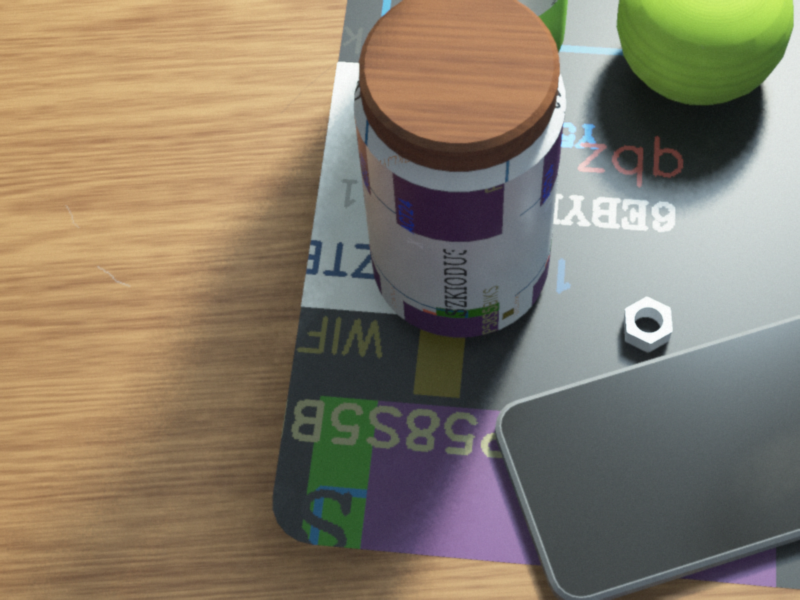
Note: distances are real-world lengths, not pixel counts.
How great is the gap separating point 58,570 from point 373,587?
0.109m

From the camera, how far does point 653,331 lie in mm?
564

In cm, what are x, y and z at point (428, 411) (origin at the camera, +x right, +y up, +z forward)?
(1.0, -4.0, 55.3)

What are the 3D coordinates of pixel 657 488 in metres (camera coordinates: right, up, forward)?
(0.088, -0.065, 0.528)

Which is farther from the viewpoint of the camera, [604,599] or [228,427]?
[228,427]

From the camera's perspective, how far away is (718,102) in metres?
0.586

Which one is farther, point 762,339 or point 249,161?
point 249,161

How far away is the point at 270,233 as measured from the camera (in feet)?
1.932

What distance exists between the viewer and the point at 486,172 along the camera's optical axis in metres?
0.465

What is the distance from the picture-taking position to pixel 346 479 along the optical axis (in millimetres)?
543

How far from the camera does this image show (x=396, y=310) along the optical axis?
1.843 ft

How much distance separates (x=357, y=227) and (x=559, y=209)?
0.077 metres

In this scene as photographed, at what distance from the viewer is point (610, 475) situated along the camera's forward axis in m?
0.531

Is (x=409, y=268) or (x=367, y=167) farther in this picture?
(x=409, y=268)

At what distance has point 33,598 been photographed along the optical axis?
52.8 cm

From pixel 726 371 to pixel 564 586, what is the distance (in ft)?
0.323

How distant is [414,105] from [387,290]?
0.368 ft
